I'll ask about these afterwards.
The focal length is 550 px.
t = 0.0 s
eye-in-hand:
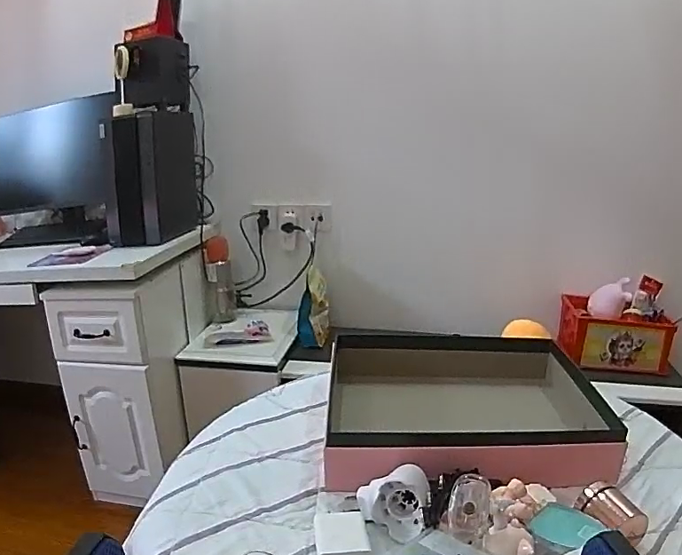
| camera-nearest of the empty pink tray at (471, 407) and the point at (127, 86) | empty pink tray at (471, 407) |
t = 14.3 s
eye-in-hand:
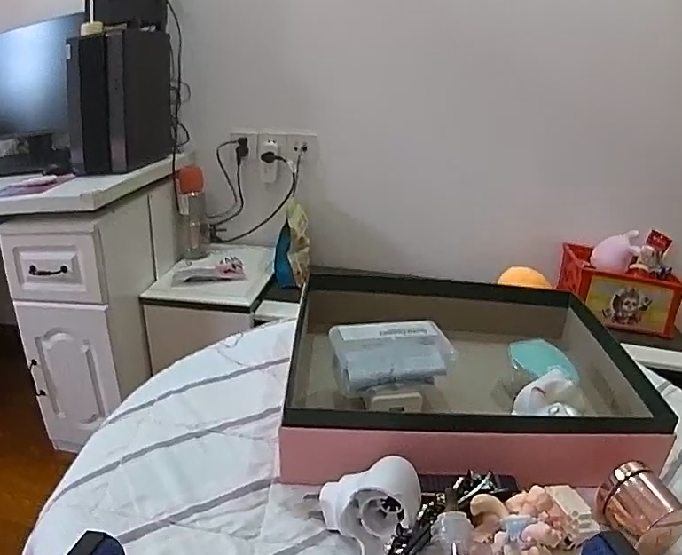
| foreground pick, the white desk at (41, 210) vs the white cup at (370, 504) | white cup |
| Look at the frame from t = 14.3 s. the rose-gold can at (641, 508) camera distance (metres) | 0.27 |
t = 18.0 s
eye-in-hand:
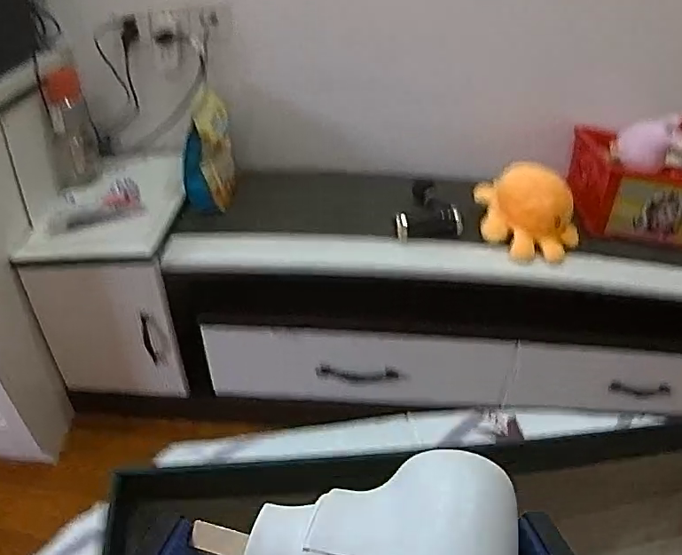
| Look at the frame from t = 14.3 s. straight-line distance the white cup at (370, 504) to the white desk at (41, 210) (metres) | 1.10 |
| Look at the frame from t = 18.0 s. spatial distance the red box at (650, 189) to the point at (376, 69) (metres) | 0.59 |
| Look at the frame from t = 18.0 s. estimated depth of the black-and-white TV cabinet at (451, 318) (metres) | 0.97 |
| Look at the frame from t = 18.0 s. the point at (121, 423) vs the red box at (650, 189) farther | point at (121, 423) |
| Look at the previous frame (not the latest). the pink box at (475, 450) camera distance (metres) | 0.33 |
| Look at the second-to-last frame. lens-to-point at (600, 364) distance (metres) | 0.46 |
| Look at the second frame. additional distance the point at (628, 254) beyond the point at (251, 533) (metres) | 1.03 |
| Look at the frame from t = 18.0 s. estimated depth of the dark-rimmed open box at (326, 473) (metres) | 0.16 |
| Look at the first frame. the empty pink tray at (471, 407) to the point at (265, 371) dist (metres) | 0.89 |
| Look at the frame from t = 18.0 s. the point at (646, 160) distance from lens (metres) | 0.96 |
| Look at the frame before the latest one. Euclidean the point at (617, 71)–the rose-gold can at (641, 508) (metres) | 1.40 |
